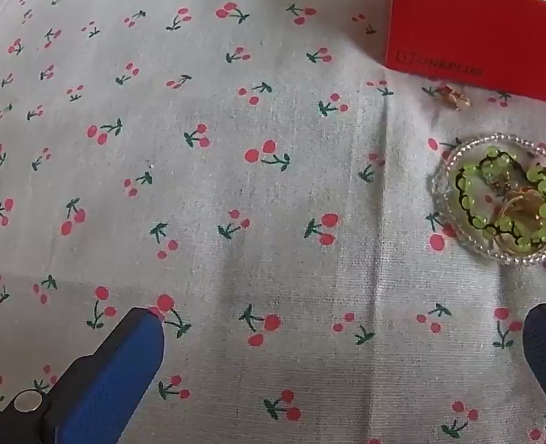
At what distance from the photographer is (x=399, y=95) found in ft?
0.59

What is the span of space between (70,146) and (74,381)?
145mm

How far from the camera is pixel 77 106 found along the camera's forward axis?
0.660 feet

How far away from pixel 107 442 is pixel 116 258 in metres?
0.10

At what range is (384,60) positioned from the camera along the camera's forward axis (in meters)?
0.19

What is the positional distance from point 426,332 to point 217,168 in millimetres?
106

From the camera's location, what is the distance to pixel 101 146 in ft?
0.62

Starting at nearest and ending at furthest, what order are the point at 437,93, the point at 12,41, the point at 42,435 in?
the point at 42,435
the point at 437,93
the point at 12,41

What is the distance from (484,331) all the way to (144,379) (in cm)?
11.5

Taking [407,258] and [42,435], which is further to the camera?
[407,258]

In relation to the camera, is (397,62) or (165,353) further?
(397,62)

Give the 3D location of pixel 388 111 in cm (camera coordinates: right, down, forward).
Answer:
(5.0, -4.9, 17.7)

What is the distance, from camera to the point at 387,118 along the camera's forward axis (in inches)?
6.94

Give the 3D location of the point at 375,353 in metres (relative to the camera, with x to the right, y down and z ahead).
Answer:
(0.034, 0.046, 0.138)

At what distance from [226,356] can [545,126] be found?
17.3cm

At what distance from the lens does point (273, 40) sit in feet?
0.64

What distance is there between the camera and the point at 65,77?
0.694 ft

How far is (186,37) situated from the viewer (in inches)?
8.06

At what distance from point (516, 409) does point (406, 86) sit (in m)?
0.15

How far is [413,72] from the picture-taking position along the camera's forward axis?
18.6 cm

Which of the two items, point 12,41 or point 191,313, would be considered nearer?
point 191,313

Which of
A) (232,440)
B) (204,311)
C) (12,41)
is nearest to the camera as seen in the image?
(232,440)

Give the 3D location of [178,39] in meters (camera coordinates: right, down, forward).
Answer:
(-0.052, -0.094, 0.205)
